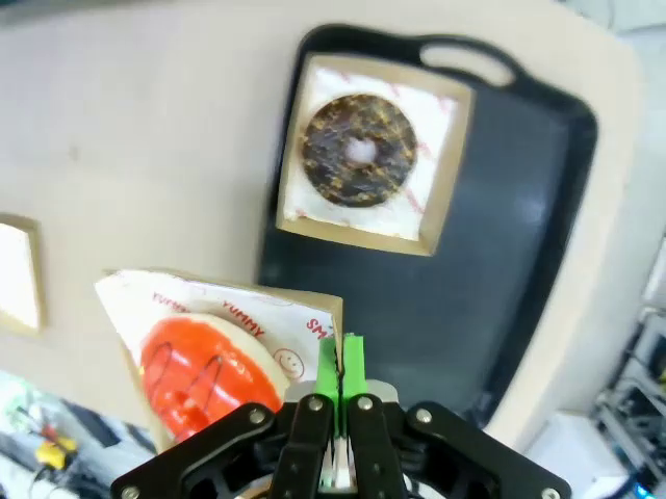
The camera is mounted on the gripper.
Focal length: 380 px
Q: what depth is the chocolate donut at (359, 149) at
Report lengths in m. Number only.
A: 0.282
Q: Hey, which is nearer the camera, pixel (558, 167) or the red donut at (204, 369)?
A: red donut at (204, 369)
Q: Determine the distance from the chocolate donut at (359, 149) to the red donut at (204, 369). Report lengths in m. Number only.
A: 0.204
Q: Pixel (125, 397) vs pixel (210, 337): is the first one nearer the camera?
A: no
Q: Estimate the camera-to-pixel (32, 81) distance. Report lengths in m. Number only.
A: 0.285
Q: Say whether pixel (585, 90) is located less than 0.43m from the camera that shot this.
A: yes
